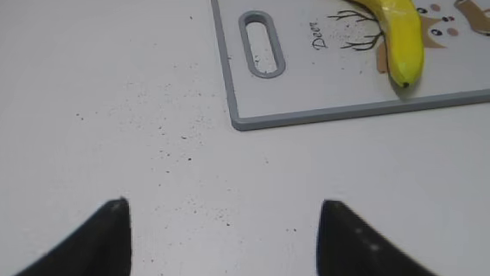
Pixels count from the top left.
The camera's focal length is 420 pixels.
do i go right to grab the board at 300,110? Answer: Yes.
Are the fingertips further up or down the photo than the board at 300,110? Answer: Down.
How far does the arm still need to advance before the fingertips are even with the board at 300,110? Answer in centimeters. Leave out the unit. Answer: 29.3
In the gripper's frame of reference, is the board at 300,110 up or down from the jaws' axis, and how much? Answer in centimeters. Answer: 6.5 down
